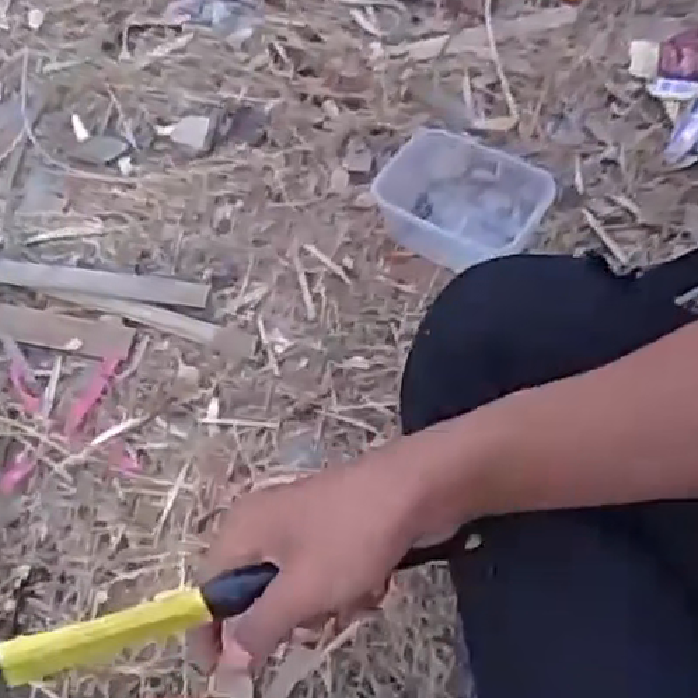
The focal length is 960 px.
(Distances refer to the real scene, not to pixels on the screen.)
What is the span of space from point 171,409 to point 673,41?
0.47m

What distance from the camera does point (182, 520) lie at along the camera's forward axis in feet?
1.84

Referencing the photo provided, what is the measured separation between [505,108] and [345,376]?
0.845 feet

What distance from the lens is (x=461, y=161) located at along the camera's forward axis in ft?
2.24

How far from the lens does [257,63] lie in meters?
0.75

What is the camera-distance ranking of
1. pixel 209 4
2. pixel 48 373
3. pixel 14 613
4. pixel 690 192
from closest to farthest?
pixel 14 613 → pixel 48 373 → pixel 690 192 → pixel 209 4

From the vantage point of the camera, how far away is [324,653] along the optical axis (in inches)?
20.62

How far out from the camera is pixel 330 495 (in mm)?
421

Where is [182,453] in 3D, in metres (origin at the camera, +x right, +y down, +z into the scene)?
(-0.103, 0.064, 0.586)

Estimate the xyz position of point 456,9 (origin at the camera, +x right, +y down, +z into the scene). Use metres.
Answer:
(0.085, -0.272, 0.784)

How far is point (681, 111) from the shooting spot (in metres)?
0.71

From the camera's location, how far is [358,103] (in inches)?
28.42

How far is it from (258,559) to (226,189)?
0.34m

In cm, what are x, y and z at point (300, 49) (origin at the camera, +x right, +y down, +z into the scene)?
(-3.9, -23.4, 75.7)

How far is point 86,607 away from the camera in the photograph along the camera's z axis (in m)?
0.54

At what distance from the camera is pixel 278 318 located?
24.90 inches

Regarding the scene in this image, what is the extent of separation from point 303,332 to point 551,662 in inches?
9.74

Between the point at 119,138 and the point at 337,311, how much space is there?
229 mm

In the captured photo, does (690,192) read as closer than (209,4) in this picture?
Yes

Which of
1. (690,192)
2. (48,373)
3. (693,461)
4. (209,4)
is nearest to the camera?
(693,461)

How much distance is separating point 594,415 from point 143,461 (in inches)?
11.35

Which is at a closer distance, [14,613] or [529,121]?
[14,613]
